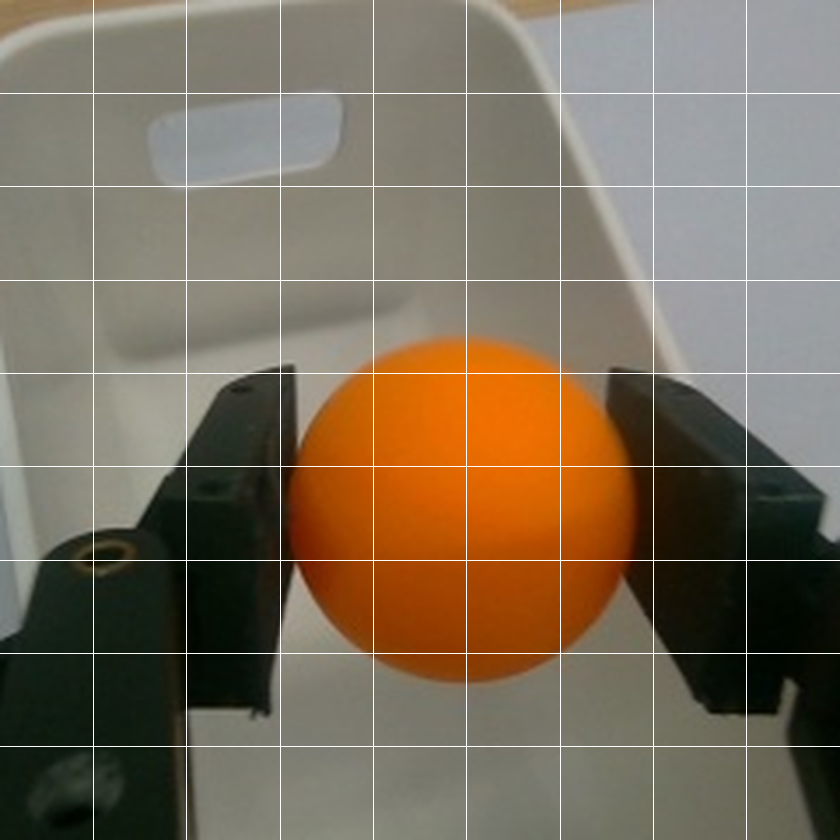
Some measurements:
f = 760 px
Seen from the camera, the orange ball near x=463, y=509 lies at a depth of 3.2 inches.
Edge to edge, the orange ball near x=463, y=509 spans 1.6 inches.
